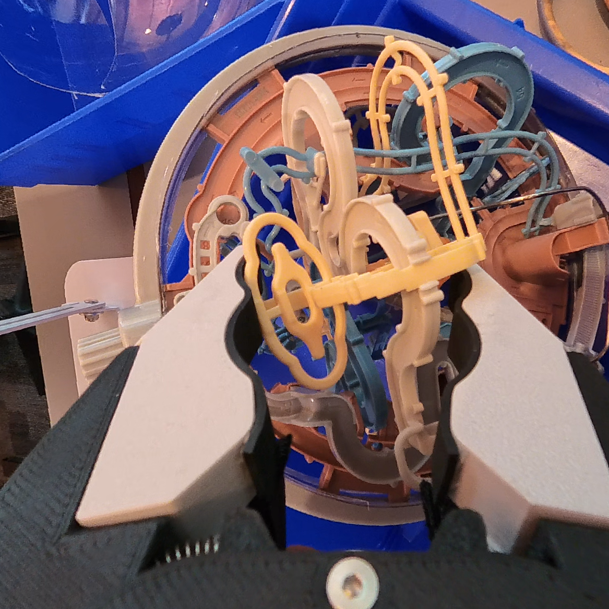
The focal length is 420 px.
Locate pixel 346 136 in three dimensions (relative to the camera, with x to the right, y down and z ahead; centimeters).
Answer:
(1.3, -4.7, 11.7)

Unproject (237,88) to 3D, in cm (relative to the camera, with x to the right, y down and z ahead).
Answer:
(-2.4, -8.5, 16.8)

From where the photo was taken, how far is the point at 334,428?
0.141 m

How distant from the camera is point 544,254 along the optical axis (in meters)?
0.166

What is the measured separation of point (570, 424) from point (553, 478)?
1.2 cm

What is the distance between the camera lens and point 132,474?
0.070 metres

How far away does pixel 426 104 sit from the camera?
0.117m

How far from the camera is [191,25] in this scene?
27.8cm

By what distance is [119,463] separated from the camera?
2.84 inches

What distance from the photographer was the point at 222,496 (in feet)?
0.229

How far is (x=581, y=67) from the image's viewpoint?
0.161m

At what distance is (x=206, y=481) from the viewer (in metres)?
0.068

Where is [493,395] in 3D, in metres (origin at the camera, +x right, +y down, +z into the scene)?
(0.036, 0.017, 0.075)
